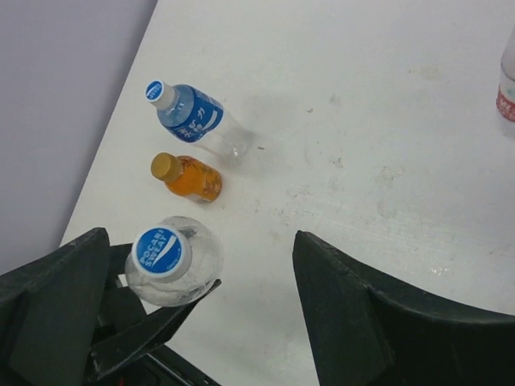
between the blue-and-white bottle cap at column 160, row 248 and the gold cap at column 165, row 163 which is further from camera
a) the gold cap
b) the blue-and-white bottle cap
a
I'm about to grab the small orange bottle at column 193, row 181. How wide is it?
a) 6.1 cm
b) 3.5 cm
a
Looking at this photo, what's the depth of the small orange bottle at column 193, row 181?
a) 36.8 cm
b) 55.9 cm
b
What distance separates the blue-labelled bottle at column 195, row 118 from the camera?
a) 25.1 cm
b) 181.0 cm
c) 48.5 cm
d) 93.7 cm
c
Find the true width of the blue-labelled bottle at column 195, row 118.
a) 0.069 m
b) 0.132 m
a
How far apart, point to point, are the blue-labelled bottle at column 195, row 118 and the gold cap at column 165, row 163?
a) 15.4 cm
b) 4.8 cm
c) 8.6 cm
c
